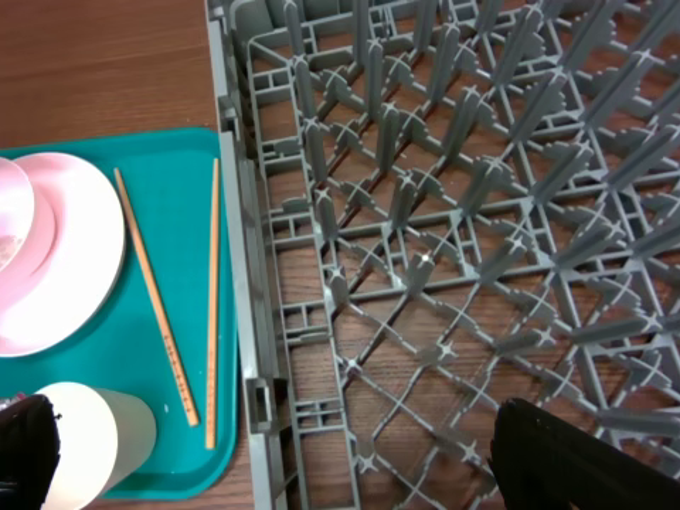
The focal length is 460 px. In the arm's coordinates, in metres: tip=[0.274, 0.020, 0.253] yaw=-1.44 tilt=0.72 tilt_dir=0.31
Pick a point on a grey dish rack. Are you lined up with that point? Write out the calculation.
Grey dish rack: pixel (462, 213)
Where the gripper would land if lowered vertically: (329, 396)
Offset right in the picture ≈ 0.103 m
Offset up in the picture ≈ 0.133 m
Picture right, in the arm's axes = (cos(yaw), sin(yaw)) = (cos(-1.44), sin(-1.44)) = (0.130, -0.991)
Picture up, in the arm's axes = (-sin(yaw), cos(yaw)) = (0.991, 0.130)
Move = offset right × picture right + offset up × picture up = 0.103 × (0.130, -0.991) + 0.133 × (0.991, 0.130) = (0.145, -0.085) m
Goal = tip + move = (0.274, 0.020) + (0.145, -0.085) = (0.419, -0.065) m
Distance to move = √(0.145² + (-0.085)²) = 0.168 m
Lined up (within 0.02 m)? 0.168 ≥ 0.02, so no
